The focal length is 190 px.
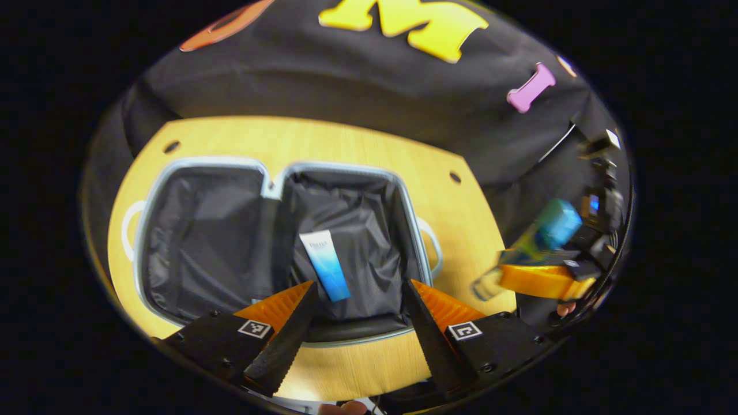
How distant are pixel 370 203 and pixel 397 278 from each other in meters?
0.17

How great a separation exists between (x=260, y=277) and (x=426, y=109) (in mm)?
568

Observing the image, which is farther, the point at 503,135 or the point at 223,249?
the point at 503,135

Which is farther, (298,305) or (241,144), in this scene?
(241,144)

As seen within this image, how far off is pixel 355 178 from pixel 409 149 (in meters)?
0.30

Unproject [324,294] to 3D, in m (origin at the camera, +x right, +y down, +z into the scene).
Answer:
(-0.066, 0.144, 0.241)

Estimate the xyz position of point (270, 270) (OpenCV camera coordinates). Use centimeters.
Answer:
(-11.5, 8.1, 18.3)

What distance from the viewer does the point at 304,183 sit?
31.6cm

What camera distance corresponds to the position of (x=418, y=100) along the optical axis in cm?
39.5

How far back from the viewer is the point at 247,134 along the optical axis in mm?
342

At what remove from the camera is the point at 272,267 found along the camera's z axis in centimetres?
18.9

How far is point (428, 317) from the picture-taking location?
89mm

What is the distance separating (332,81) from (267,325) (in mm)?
473

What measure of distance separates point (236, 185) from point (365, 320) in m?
0.32

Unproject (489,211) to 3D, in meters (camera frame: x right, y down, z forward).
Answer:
(0.451, 0.008, 0.575)

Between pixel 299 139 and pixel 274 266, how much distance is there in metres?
0.35

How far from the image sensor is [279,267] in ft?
0.68

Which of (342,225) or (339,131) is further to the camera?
(339,131)

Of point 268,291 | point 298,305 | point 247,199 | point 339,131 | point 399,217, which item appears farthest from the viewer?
point 339,131

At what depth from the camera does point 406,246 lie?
0.29 m

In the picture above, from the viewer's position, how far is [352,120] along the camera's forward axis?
0.45 meters

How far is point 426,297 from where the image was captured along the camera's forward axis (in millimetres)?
113

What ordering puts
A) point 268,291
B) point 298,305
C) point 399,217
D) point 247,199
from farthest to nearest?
point 399,217 > point 247,199 > point 268,291 > point 298,305
